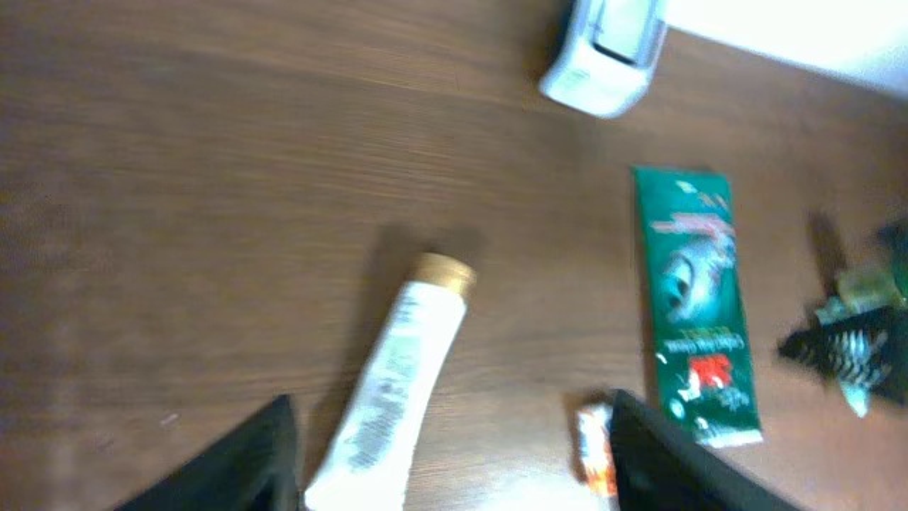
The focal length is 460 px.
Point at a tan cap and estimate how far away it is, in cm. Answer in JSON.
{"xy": [440, 270], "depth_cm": 36.1}
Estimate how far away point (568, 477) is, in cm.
42.7
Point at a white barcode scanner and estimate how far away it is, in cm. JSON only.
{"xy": [598, 78], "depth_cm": 44.2}
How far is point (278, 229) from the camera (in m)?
0.36
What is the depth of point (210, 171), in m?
0.35
